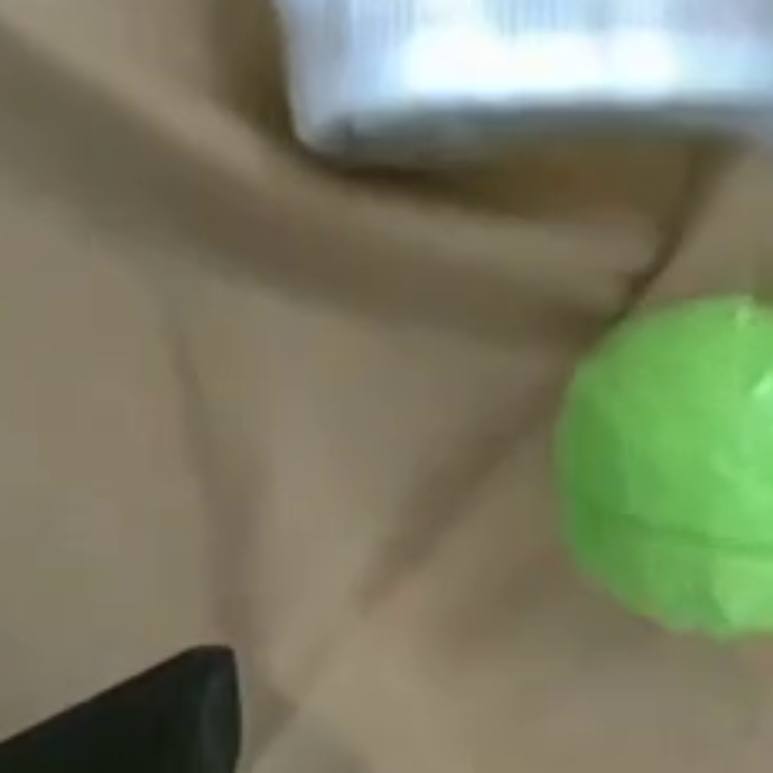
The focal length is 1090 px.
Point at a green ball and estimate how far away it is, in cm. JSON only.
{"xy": [717, 445], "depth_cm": 15.2}
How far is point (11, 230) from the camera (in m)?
0.203
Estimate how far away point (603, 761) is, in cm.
21.7
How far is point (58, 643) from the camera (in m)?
0.235
